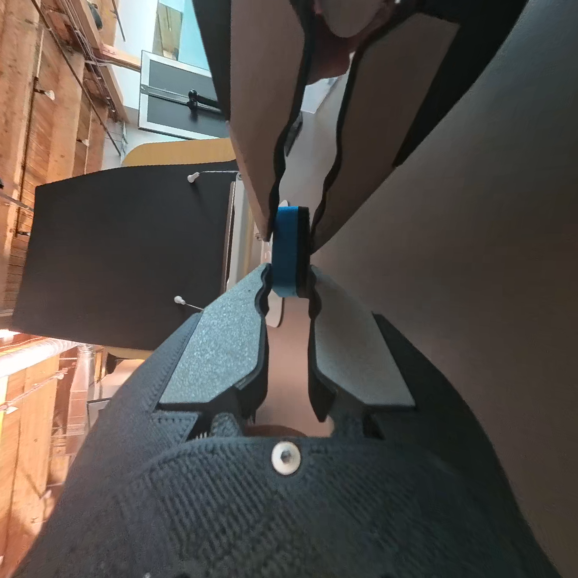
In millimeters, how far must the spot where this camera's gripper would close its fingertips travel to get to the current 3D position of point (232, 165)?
280

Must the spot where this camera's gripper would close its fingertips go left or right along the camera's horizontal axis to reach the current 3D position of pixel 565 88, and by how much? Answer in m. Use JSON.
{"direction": "right", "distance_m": 0.113}

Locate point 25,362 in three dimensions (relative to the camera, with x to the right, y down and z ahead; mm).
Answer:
(-2934, 817, 2702)

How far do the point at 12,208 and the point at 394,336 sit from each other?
4.76 m

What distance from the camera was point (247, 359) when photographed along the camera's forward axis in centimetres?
7.6

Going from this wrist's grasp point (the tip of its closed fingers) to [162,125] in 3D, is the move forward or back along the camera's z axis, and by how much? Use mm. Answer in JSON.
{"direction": "forward", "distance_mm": 616}

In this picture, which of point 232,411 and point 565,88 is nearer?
point 232,411

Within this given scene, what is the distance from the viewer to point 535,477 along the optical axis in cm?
9.7

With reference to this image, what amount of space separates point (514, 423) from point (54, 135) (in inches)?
249.74

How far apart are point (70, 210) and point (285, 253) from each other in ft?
1.65

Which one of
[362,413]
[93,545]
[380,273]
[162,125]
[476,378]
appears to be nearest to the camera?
[93,545]

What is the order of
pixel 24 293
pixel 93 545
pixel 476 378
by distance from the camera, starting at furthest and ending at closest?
pixel 24 293
pixel 476 378
pixel 93 545

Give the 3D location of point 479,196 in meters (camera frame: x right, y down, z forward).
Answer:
(0.100, -0.049, 0.127)

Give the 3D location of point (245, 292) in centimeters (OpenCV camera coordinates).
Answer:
(-1.9, 0.1, 10.6)

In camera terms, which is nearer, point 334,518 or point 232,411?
point 334,518

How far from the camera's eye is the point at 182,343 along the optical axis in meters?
0.08

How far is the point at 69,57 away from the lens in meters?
4.17

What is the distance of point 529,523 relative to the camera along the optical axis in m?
0.10

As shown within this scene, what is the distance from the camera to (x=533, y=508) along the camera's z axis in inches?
3.83

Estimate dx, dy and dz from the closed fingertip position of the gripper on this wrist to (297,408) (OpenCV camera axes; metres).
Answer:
(0.011, 0.170, 0.164)

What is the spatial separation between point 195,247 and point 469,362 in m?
0.34

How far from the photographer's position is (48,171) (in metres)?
4.12

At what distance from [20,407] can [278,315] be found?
577.3 cm

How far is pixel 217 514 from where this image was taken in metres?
0.04

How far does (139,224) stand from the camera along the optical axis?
15.03 inches

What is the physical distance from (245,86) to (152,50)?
711.3 centimetres

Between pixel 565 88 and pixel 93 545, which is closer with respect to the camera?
pixel 93 545
